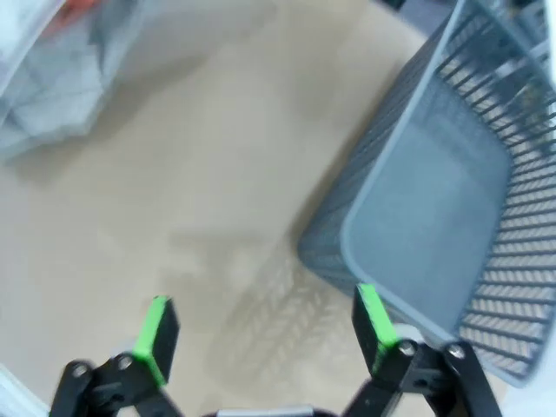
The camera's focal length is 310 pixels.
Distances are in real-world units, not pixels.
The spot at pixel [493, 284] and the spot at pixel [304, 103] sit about 10.8 inches from each other.
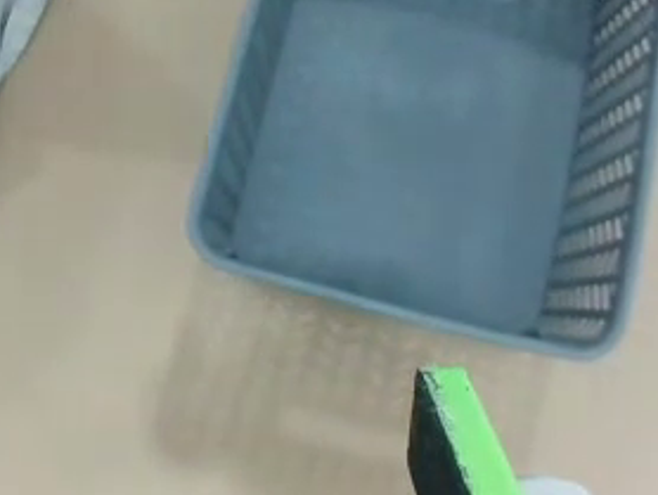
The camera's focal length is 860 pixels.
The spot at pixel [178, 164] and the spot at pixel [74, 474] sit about 8.2 inches from each other.
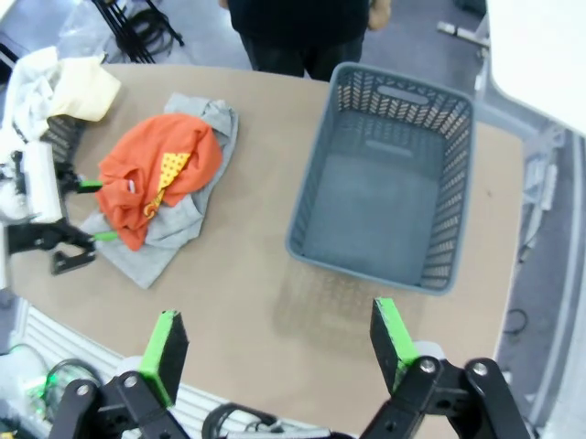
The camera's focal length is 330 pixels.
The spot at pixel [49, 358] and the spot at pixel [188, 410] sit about 16.9 inches from each other.
